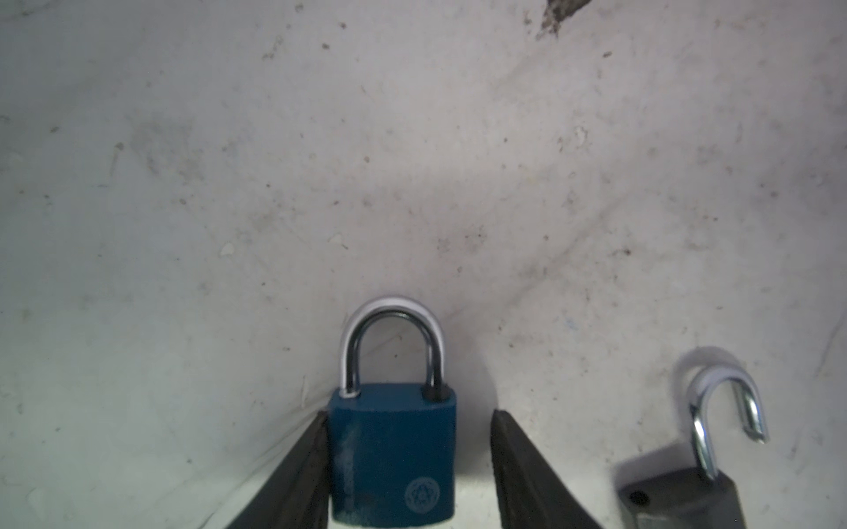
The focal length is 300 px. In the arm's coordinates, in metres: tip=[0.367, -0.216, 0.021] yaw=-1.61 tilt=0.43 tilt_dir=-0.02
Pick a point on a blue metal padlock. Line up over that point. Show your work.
Blue metal padlock: at (392, 423)
Where the gripper would land: (413, 432)
Error right in the image ≈ -0.005 m
Error up in the image ≈ 0.009 m
Image right, in the arm's axes = (cos(yaw), sin(yaw)) = (cos(-1.61), sin(-1.61)) = (-0.039, -0.999)
Image up, in the arm's axes = (-sin(yaw), cos(yaw)) = (0.999, -0.039)
Move = error right * image right + error up * image up = -0.005 * (-0.039, -0.999) + 0.009 * (0.999, -0.039) = (0.009, 0.005) m
Goal = tip + move = (0.367, -0.216) + (0.009, 0.005) = (0.376, -0.211) m
Length of the move = sqrt(0.009^2 + 0.005^2) = 0.010 m
Lined up before moving (within 0.02 m)? 0.010 < 0.02, so yes
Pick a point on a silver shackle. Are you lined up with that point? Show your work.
Silver shackle: at (389, 305)
Where the gripper would land: (413, 432)
Error right in the image ≈ -0.007 m
Error up in the image ≈ 0.038 m
Image right, in the arm's axes = (cos(yaw), sin(yaw)) = (cos(-1.61), sin(-1.61)) = (-0.039, -0.999)
Image up, in the arm's axes = (-sin(yaw), cos(yaw)) = (0.999, -0.039)
Move = error right * image right + error up * image up = -0.007 * (-0.039, -0.999) + 0.038 * (0.999, -0.039) = (0.038, 0.006) m
Goal = tip + move = (0.367, -0.216) + (0.038, 0.006) = (0.405, -0.210) m
Length of the move = sqrt(0.038^2 + 0.006^2) = 0.038 m
Lined up (within 0.02 m)? 0.038 >= 0.02, so no
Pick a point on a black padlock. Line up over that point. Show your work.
Black padlock: at (689, 498)
Where the gripper would land: (413, 432)
Error right in the image ≈ 0.084 m
Error up in the image ≈ -0.018 m
Image right, in the arm's axes = (cos(yaw), sin(yaw)) = (cos(-1.61), sin(-1.61)) = (-0.039, -0.999)
Image up, in the arm's axes = (-sin(yaw), cos(yaw)) = (0.999, -0.039)
Move = error right * image right + error up * image up = 0.084 * (-0.039, -0.999) + (-0.018) * (0.999, -0.039) = (-0.021, -0.083) m
Goal = tip + move = (0.367, -0.216) + (-0.021, -0.083) = (0.346, -0.299) m
Length of the move = sqrt((-0.021)^2 + (-0.083)^2) = 0.086 m
Lined up before moving (within 0.02 m)? 0.086 >= 0.02, so no
